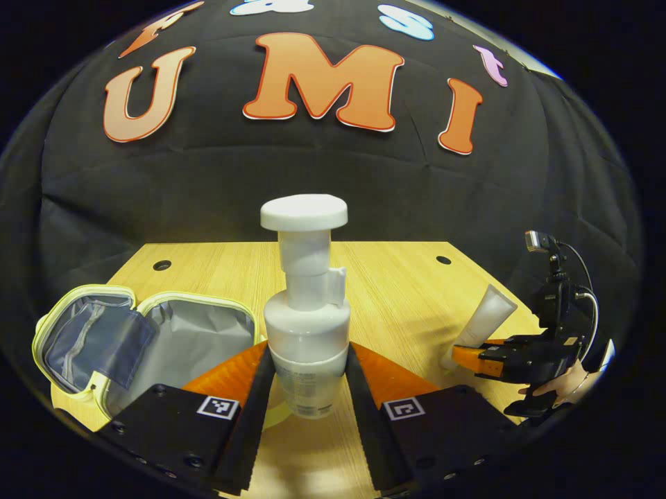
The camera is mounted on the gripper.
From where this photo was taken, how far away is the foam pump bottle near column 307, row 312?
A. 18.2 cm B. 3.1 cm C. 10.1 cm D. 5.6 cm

C.

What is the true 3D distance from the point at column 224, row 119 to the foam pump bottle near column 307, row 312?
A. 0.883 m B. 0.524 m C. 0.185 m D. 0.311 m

B.

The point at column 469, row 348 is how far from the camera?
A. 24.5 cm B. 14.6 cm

A.

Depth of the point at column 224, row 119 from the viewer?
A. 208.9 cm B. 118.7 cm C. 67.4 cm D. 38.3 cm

D.

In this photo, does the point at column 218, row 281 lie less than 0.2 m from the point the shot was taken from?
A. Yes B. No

B.

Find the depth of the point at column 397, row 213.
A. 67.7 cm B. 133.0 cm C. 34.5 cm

A.

